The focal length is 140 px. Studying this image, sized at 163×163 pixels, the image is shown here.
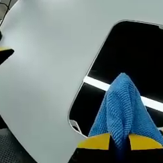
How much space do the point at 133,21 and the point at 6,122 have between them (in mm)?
271

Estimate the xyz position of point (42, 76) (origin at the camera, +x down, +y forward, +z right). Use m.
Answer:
(-0.008, 0.221, -0.063)

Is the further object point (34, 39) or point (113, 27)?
point (34, 39)

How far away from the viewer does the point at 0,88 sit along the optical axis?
283 mm

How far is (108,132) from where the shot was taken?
100 mm

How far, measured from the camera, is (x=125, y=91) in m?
0.109

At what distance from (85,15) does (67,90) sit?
13.9 centimetres

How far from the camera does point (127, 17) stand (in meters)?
0.186

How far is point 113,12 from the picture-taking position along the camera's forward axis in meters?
0.204

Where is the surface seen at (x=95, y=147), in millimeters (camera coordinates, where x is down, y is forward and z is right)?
(43, 85, 7)

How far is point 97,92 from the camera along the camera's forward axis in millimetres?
160

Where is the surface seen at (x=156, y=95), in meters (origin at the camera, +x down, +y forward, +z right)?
(0.015, 0.124, 0.073)

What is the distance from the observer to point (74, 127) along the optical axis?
157mm

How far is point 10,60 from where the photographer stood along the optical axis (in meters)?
0.302

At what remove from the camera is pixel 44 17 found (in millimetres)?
306

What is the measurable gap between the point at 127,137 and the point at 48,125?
0.385 feet

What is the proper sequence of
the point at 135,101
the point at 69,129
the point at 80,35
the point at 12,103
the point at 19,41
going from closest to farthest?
the point at 135,101
the point at 69,129
the point at 80,35
the point at 12,103
the point at 19,41

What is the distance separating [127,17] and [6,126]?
0.913 ft

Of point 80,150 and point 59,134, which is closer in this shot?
point 80,150

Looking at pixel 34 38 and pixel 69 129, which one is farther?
pixel 34 38

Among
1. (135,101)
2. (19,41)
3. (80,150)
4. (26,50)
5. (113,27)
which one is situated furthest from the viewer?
(19,41)

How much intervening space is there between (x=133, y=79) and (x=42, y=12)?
0.300 m
